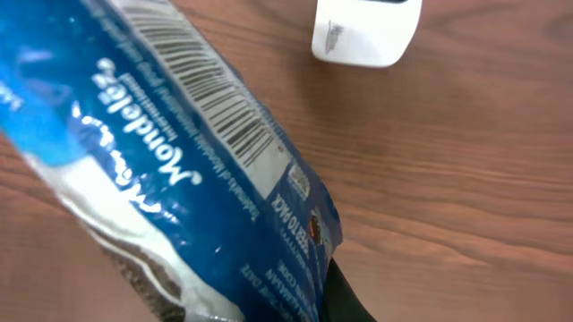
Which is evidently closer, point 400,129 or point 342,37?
point 342,37

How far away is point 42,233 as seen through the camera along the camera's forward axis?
24.9 centimetres

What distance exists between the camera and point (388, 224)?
0.259 m

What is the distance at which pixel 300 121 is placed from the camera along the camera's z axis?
27.8 centimetres

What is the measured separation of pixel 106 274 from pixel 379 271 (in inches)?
9.14

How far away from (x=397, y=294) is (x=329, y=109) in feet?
0.577

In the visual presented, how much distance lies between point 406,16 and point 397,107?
0.271 ft

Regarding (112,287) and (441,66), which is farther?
(441,66)

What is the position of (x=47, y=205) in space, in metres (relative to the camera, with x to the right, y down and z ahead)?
(-0.213, 0.038, 0.254)

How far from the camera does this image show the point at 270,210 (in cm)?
6.2

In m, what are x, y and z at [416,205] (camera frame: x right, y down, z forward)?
(0.116, 0.040, 0.263)

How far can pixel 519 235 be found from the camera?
10.24 inches

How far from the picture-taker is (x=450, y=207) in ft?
0.866

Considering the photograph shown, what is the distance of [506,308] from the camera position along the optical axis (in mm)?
246

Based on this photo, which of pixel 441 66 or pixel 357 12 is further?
pixel 441 66

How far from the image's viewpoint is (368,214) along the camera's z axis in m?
0.260

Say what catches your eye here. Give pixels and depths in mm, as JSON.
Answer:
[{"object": "barcoded blue packet", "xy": [179, 179], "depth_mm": 50}]

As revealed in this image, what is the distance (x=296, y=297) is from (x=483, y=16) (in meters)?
0.378
